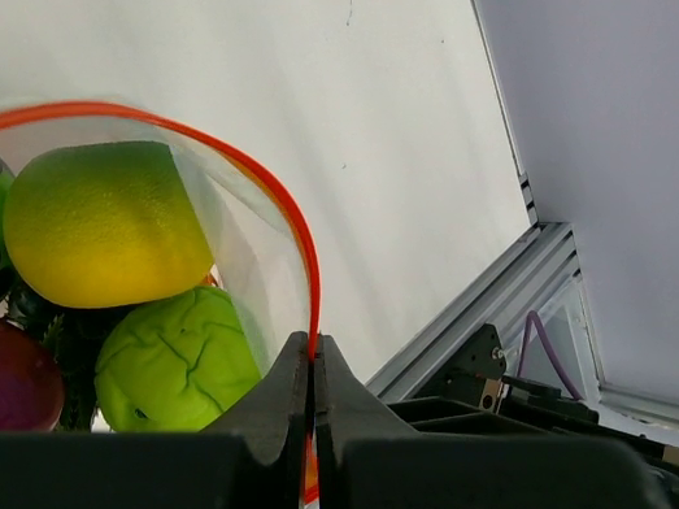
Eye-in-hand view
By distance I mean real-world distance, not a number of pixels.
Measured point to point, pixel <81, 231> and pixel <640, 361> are 78.3 cm apart.
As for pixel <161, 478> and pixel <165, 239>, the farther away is pixel <165, 239>.
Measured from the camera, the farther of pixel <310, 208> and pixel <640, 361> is pixel <640, 361>.
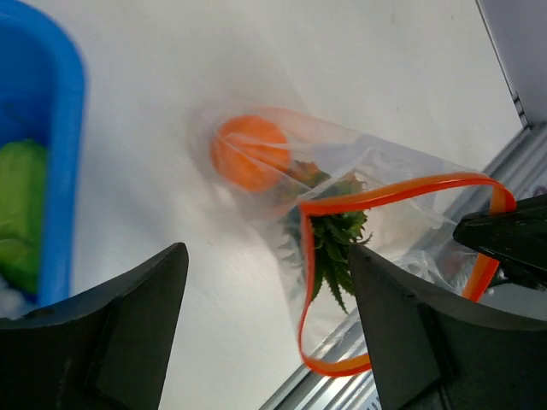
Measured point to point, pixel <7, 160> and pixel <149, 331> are 25.1 cm apart.
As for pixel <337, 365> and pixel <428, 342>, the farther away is pixel <337, 365>.
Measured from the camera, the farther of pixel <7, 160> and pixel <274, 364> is pixel <274, 364>.
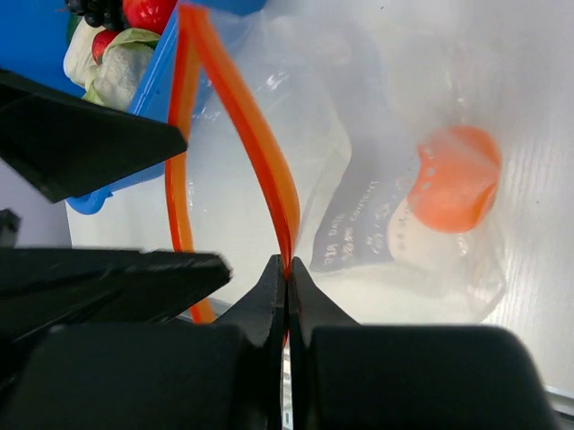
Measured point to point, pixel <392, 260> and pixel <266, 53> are 26.7 cm apart.
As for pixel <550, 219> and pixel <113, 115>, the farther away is pixel <550, 219>.
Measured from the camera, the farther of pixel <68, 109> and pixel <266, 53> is pixel <266, 53>.
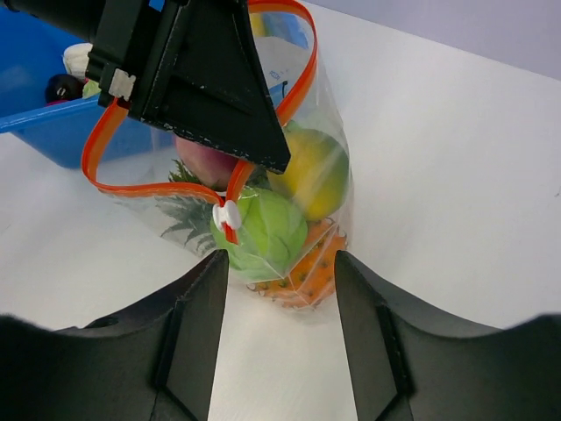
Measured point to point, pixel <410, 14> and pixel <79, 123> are 53.9 cm apart.
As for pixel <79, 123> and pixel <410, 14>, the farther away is pixel <410, 14>.
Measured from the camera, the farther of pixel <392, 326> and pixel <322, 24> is pixel <322, 24>.
